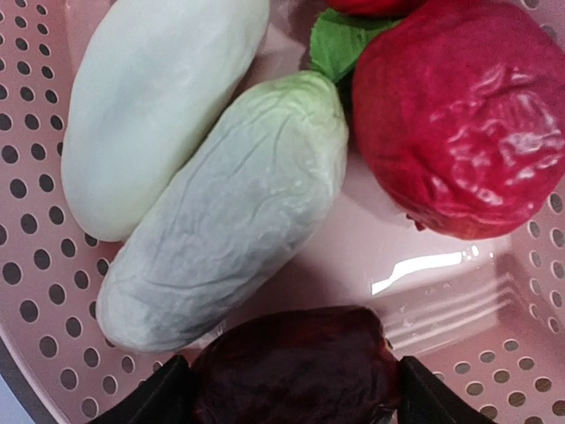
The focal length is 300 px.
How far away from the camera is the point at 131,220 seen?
97 millimetres

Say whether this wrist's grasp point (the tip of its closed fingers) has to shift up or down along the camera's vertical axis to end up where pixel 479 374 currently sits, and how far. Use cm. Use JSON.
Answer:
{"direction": "down", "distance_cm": 2.0}

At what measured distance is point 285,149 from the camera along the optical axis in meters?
0.079

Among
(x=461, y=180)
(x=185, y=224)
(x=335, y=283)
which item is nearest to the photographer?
(x=461, y=180)

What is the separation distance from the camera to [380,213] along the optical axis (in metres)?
0.125

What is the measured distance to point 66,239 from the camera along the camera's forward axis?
0.339ft

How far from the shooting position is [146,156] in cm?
8.6

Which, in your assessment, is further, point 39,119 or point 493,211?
point 39,119

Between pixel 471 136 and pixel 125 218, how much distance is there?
109 mm

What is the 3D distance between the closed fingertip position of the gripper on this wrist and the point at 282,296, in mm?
47

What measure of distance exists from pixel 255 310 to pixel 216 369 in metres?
0.058

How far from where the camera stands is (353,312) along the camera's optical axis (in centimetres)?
9.7

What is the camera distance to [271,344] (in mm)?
86

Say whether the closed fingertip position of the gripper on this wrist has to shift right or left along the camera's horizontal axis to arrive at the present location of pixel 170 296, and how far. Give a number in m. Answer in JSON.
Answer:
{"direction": "left", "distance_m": 0.037}

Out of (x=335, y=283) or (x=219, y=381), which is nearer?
(x=219, y=381)

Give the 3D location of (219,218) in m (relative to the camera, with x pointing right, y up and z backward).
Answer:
(-0.019, 0.001, -0.080)

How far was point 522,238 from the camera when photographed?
0.354 feet

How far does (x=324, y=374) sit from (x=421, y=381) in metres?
0.028

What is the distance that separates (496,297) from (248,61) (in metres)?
0.162

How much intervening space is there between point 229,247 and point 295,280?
6.0 centimetres

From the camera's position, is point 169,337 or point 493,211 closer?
point 493,211

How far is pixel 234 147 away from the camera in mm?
79

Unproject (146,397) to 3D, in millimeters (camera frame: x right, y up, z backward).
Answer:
(-37, -45, -61)

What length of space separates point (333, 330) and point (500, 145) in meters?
0.071

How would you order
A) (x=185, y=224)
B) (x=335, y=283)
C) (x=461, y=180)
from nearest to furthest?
(x=461, y=180) < (x=185, y=224) < (x=335, y=283)

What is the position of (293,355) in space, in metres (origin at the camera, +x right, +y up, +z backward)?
(0.001, -0.040, -0.082)

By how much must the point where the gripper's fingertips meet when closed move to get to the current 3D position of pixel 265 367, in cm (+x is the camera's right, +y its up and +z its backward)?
(-0.8, 1.0, 1.3)
